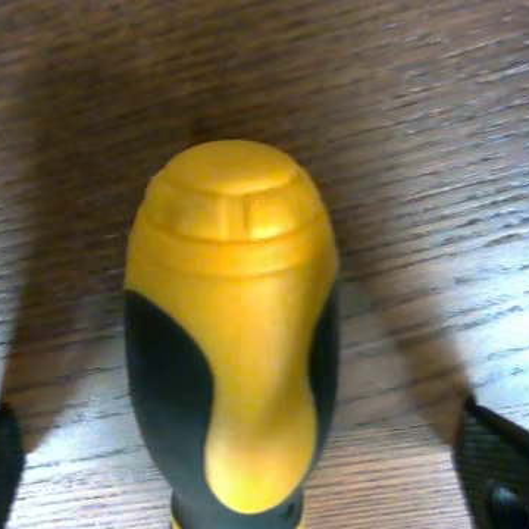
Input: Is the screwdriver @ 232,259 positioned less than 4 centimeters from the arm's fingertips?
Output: No.
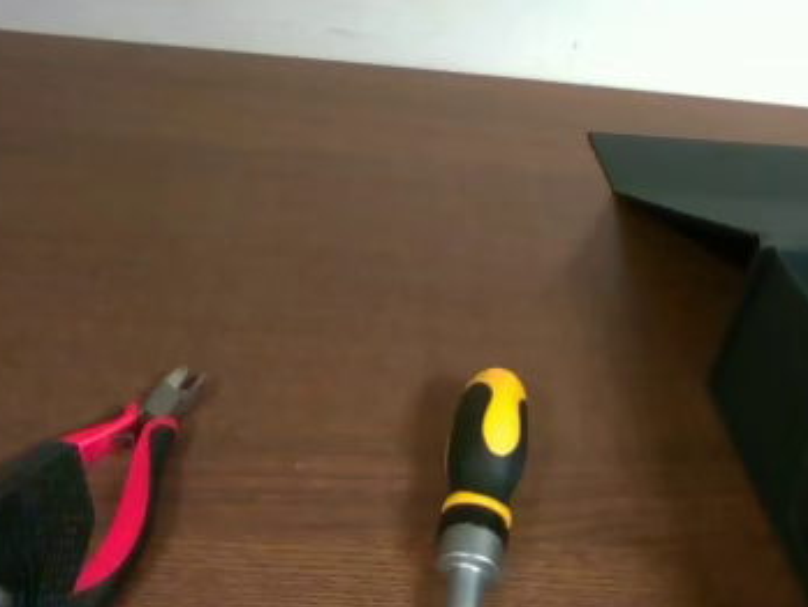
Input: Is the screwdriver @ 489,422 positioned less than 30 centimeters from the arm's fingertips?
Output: Yes.
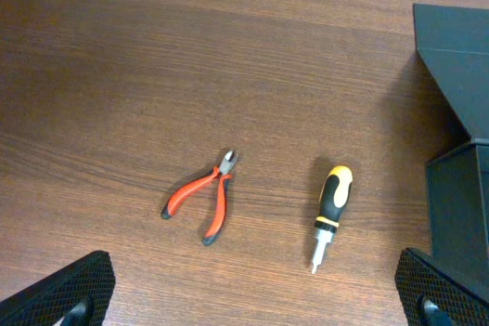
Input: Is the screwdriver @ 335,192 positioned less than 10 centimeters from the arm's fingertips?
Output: No.
